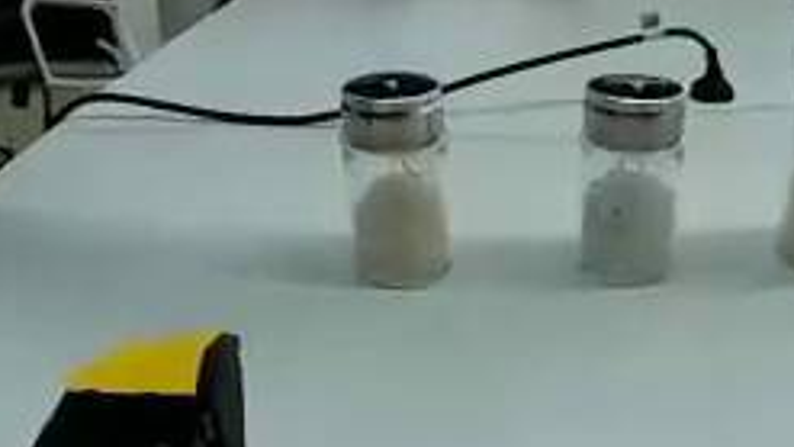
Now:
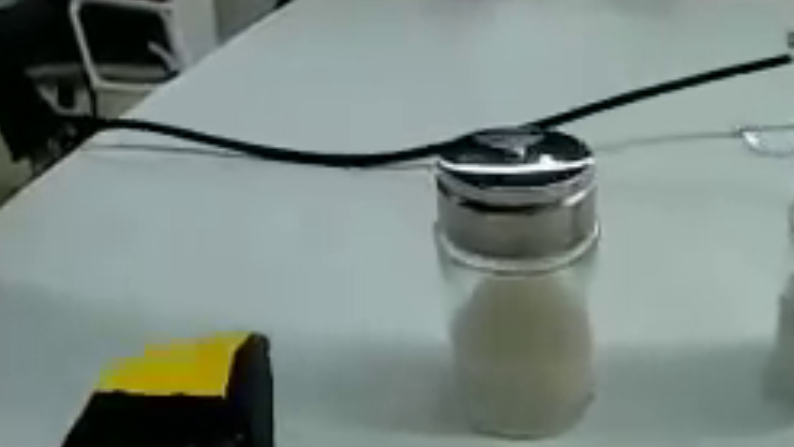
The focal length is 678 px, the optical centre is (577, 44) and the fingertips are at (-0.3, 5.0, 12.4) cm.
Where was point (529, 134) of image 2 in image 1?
[419, 79]
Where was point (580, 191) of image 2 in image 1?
[431, 104]
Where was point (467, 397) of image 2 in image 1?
[364, 261]
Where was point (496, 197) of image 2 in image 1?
[378, 108]
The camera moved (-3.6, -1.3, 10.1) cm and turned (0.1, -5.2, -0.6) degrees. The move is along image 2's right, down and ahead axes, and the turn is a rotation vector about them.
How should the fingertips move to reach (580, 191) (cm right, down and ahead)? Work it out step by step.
Match in image 1: (431, 104)
Lens distortion: small
With the camera's turn undone = (431, 104) rotated by (-0.1, 5.2, 0.6) degrees = (494, 103)
Disparity in y = 103 − 191 = -88 px
Pixels from centre = 103 − 44 = 59 px
Depth = (focal length × move down − pixels from centre × move ahead) ÷ disparity = (678 × (-1.3) − 59 × 10.1) ÷ (-88) = (-881.4 − 595.9) ÷ (-88) = -1477.3 ÷ (-88) = 16.8 cm
Right of the camera = (x − centre x) × depth ÷ focal length = (580 − 577) × 16.8 ÷ 678 = 0.1 cm
Down from the camera = (y − centre y) × depth ÷ focal length = (191 − 44) × 16.8 ÷ 678 = 3.6 cm
From the fingertips = (right, down, depth) − fingertips = (0.1, 3.6, 16.8) − (-0.3, 5.0, 12.4) = (0.4, -1.4, 4.4) cm
Would the fingertips close on that exact spot? no
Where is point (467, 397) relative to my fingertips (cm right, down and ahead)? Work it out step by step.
Match in image 1: (364, 261)
Lens distortion: too large to triangulate
Depth ≈ 18.9 cm
Right of the camera ≈ -3.4 cm
Down from the camera ≈ 11.0 cm
From the fingertips = (right, down, depth) − fingertips = (-3.4, 11.0, 18.9) − (-0.3, 5.0, 12.4) = (-3.1, 6.0, 6.5) cm
Would the fingertips close on that exact spot? no
